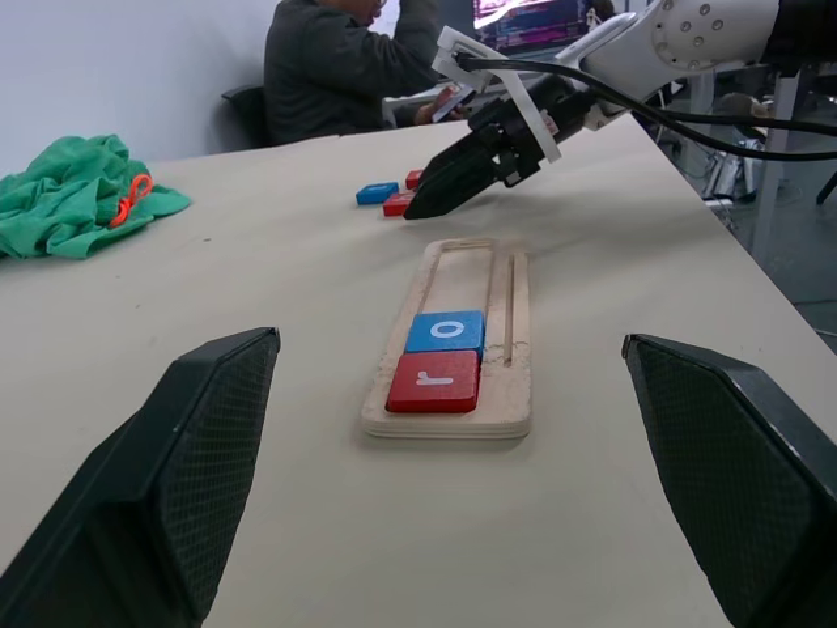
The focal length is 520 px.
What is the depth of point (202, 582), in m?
0.067
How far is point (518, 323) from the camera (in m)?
0.221
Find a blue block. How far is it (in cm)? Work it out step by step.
Position in the image: (442, 330)
Endpoints: (411, 328), (483, 335)
Size in pixels = sqrt((483 - 411)^2 + (335 - 328)^2) = 72 px
Actual size ≈ 3.2 cm
Distance = focal length * actual size / size in pixels = 520 * 3.2 / 72 = 23.1 cm
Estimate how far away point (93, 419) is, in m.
0.228
